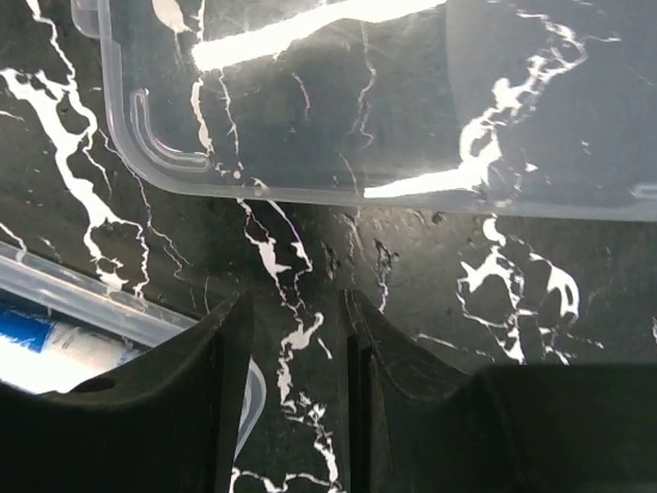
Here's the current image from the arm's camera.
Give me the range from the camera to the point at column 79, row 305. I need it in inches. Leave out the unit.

7.4

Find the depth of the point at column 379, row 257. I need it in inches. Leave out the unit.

7.6

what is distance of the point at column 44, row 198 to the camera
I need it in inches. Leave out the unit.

7.0

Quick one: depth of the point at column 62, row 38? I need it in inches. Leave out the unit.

6.3

